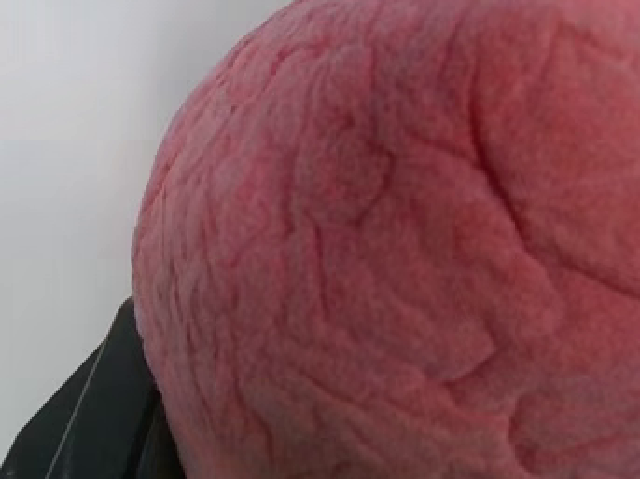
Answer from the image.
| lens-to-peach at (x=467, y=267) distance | 5.4 centimetres. |
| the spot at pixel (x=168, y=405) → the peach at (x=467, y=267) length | 3.1 centimetres. |
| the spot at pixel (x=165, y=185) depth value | 6.8 centimetres. |
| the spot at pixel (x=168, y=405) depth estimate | 6.7 centimetres. |
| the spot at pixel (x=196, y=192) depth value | 6.3 centimetres. |
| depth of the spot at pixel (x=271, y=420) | 5.8 centimetres. |
